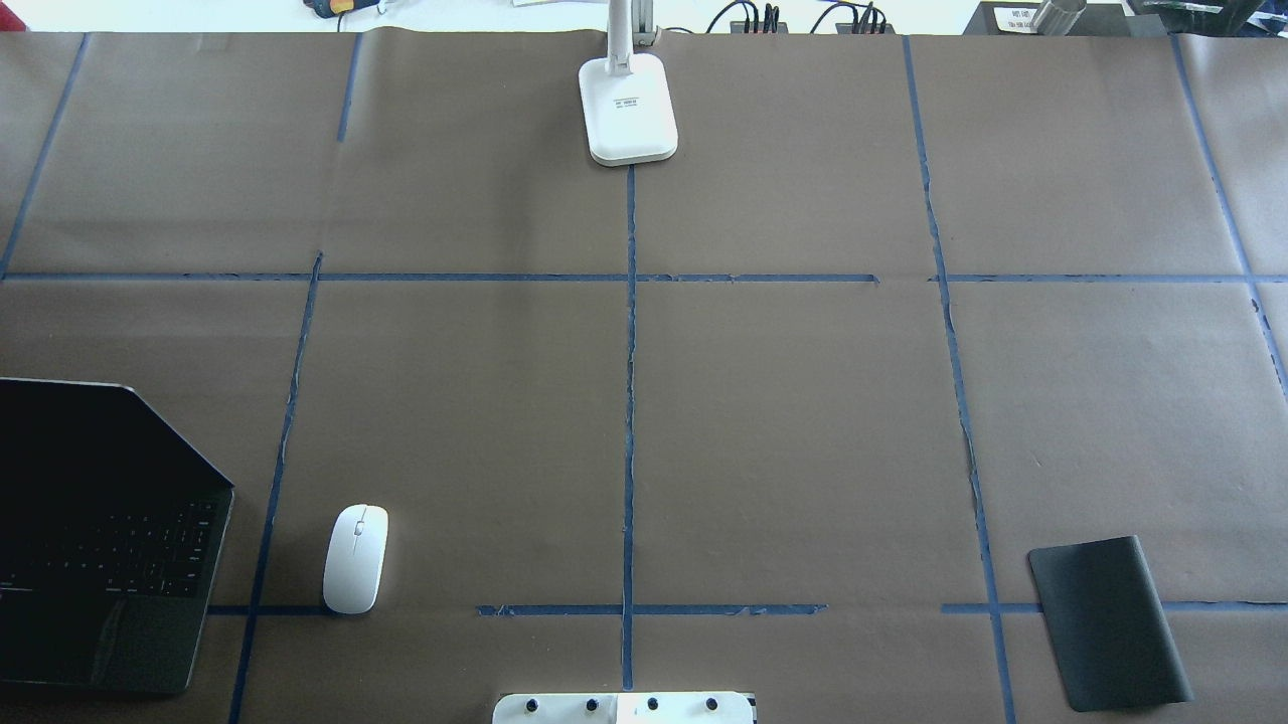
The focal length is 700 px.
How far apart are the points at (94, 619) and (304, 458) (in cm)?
25.6
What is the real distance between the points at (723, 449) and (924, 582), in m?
0.262
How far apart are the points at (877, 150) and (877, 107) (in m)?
0.073
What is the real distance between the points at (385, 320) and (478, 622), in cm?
38.6
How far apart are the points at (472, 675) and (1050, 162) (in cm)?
99.0
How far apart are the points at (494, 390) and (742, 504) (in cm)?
32.5
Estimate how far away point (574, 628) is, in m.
0.751
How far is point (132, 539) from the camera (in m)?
0.765
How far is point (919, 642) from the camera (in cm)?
74.8
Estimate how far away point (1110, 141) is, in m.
0.981
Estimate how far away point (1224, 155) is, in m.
0.976
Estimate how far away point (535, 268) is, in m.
0.901
